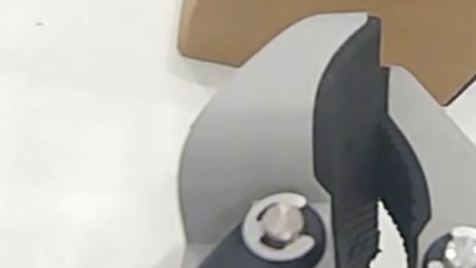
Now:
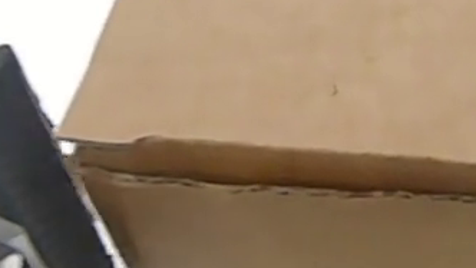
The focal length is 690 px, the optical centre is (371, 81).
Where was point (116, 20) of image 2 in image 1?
out of view
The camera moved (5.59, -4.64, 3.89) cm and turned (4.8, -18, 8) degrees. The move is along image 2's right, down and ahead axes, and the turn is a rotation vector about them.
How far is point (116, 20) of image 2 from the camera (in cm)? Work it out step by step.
Same point in image 1: out of view, so can't triangulate
Depth by eye ≈ 10.1 cm
